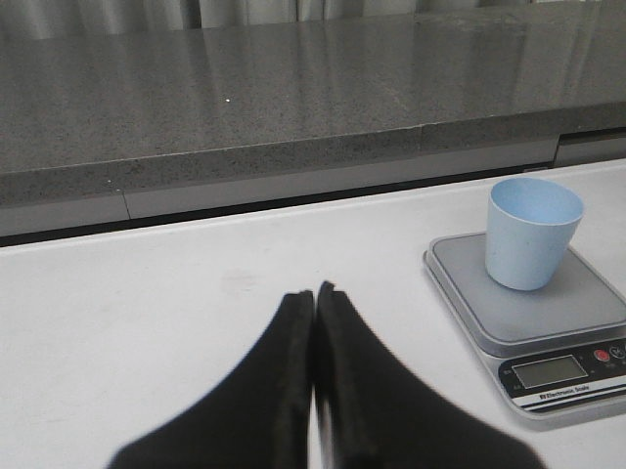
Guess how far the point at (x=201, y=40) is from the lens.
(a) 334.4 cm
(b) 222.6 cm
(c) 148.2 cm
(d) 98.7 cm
(d)
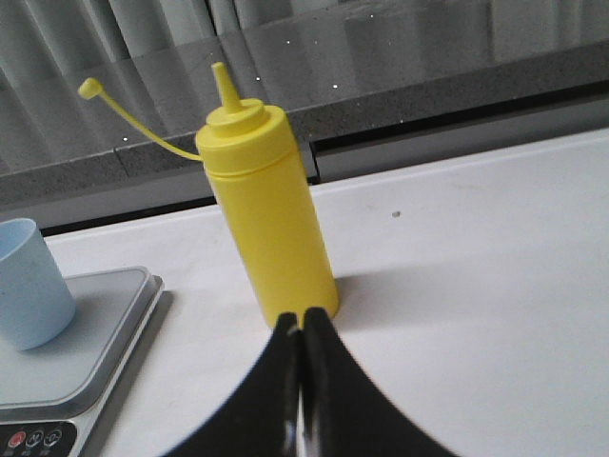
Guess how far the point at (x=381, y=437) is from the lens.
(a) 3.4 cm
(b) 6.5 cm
(b)
